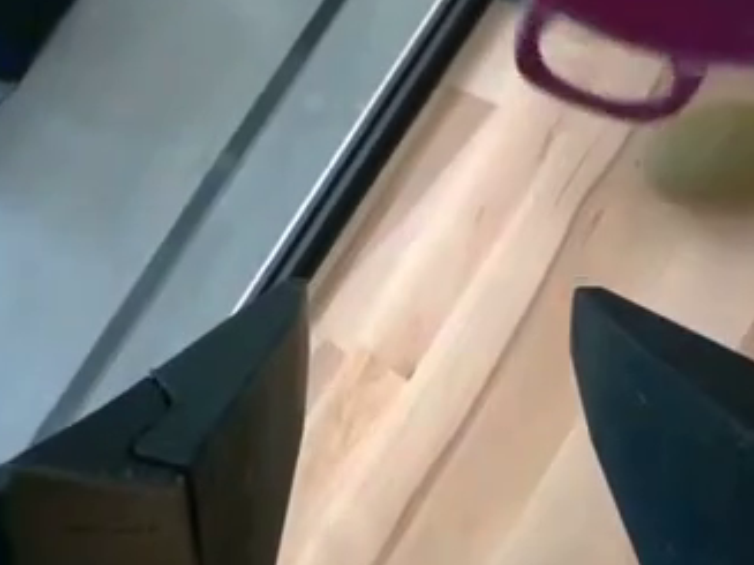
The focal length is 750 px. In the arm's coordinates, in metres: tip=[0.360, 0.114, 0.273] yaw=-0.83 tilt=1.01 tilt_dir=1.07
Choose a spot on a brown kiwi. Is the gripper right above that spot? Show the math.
Brown kiwi: at (729, 153)
Where the gripper would land: (691, 544)
Gap right in the image ≈ 0.054 m
Gap up in the image ≈ 0.144 m
Image right, in the arm's axes = (cos(yaw), sin(yaw)) = (cos(-0.83), sin(-0.83)) = (0.675, -0.738)
Image up, in the arm's axes = (-sin(yaw), cos(yaw)) = (0.738, 0.675)
Move = gap right · image right + gap up · image up = 0.054 · (0.675, -0.738) + 0.144 · (0.738, 0.675) = (0.143, 0.057) m
Target = tip + move = (0.360, 0.114) + (0.143, 0.057) = (0.503, 0.171) m
Distance to move = √(0.143² + 0.057²) = 0.154 m
Lined up (within 0.02 m)? 0.154 ≥ 0.02, so no
